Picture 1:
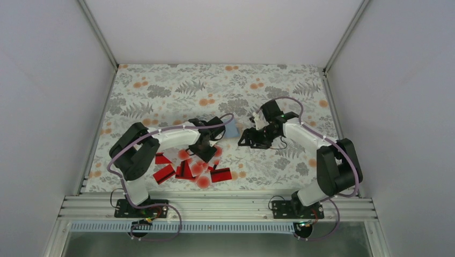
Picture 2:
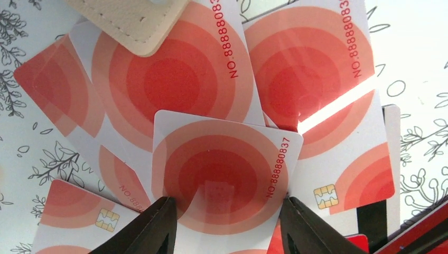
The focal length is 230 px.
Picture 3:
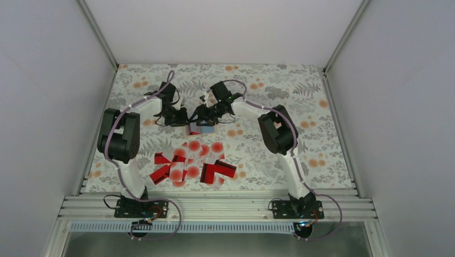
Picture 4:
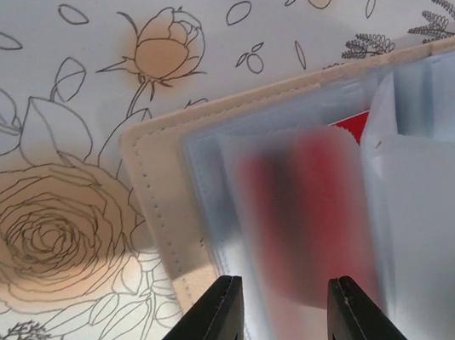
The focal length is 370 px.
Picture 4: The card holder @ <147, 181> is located 0.048 metres from the end effector's fingertips.
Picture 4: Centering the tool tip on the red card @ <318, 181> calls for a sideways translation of 0.009 metres right.
